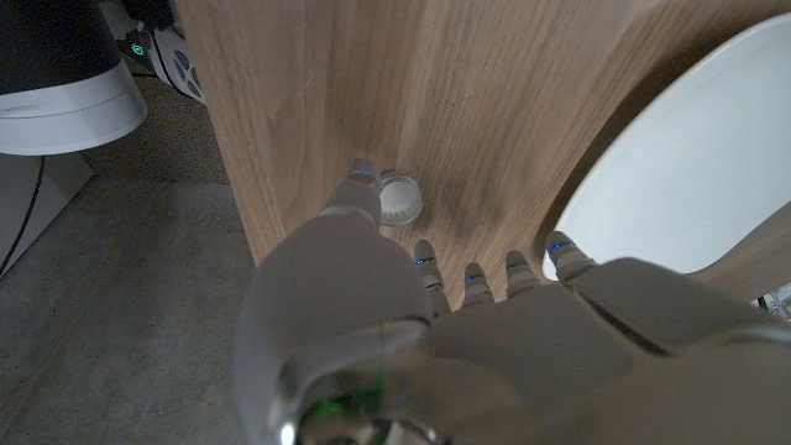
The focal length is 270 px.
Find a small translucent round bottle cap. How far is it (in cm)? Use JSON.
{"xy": [399, 195], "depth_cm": 19.4}
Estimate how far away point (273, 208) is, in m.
0.20
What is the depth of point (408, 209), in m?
0.20
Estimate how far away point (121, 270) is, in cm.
85.5
